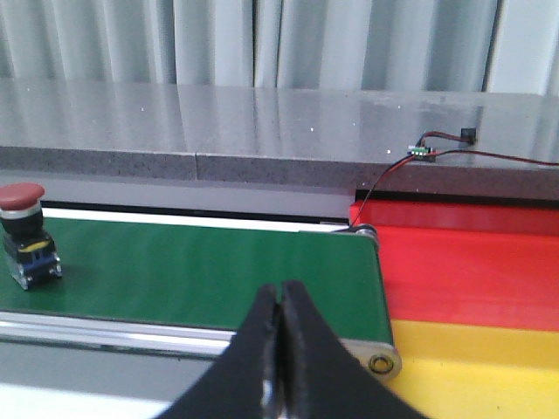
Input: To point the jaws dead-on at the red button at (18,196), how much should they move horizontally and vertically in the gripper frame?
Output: left: 0.199 meters; down: 0.042 meters
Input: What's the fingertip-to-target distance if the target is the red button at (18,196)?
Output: around 0.292 meters
